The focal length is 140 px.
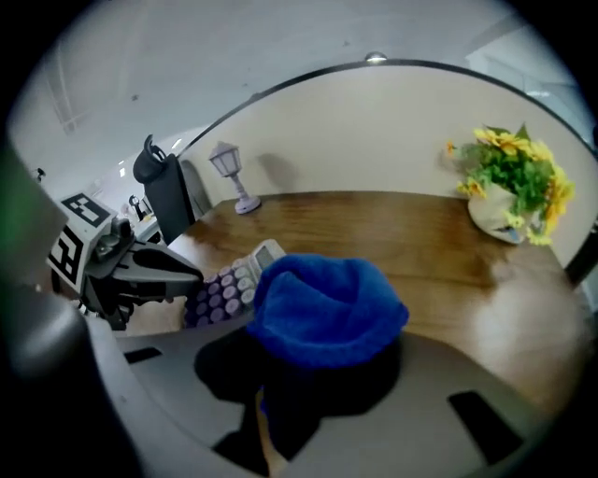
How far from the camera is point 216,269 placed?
0.225m

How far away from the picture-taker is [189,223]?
52.5cm

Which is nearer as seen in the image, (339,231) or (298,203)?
(339,231)

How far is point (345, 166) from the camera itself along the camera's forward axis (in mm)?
288

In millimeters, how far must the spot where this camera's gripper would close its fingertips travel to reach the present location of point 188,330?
75

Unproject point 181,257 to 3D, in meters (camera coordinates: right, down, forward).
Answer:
(-0.171, 0.023, 0.168)

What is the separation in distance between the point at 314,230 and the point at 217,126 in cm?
45.4

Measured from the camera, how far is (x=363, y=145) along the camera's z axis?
243 millimetres

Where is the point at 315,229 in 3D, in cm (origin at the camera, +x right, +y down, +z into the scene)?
(2.6, -2.1, 24.1)

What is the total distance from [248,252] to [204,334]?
0.197m

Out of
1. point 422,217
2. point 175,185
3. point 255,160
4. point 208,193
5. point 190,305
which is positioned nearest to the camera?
point 190,305

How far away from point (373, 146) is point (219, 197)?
0.590 metres

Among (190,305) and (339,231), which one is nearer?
(190,305)

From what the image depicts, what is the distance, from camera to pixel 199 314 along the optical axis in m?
0.127

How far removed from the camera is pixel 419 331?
0.305 ft

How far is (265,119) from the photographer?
277 millimetres

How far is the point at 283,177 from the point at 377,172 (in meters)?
0.241

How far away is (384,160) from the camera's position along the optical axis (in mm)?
242

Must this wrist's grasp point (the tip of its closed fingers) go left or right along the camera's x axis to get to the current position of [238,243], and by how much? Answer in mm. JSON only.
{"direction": "left", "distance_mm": 115}

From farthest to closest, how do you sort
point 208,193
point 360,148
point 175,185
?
point 208,193
point 175,185
point 360,148

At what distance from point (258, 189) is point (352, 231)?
0.347m

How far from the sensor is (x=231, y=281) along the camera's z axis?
153 mm

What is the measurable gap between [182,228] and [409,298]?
0.813 meters

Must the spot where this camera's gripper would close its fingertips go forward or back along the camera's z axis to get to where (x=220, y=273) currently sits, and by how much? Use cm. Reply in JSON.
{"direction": "forward", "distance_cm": 6.4}

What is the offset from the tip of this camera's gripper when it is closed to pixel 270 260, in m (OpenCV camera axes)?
(-0.030, -0.029, 0.065)

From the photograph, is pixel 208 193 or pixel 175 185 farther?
pixel 208 193

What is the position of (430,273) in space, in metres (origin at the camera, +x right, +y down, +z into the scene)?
(0.152, 0.037, 0.129)
